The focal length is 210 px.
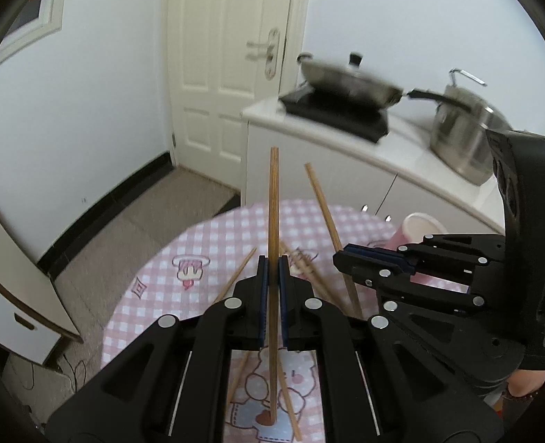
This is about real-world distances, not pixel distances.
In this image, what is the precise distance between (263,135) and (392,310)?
495 mm

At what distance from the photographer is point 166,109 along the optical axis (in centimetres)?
124.0

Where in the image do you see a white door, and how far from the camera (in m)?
(230, 81), 0.934 m

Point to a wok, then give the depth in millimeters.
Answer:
(347, 81), 410 millimeters

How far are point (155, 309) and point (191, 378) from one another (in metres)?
0.227

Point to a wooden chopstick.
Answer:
(273, 202)

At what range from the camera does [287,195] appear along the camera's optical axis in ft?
1.936

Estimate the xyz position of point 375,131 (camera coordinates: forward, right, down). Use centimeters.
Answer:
(41.0, 23.3, -19.9)

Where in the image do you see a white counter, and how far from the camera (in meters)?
(341,157), 0.445 meters

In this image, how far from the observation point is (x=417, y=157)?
44.6 cm

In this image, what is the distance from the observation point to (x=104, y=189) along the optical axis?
1119mm

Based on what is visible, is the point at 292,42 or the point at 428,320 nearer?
the point at 428,320

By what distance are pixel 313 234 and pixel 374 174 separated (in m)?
0.229

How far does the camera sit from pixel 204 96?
3.482ft

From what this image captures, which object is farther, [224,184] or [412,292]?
[224,184]

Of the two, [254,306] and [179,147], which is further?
[179,147]

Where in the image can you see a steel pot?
[469, 133]

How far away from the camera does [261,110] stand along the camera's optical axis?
50.4 cm

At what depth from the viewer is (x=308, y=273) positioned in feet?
0.932

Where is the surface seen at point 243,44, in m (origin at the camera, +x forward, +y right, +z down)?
(0.754, -0.142, -0.836)

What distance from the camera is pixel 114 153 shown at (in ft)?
3.556

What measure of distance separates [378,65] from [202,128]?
1.078m
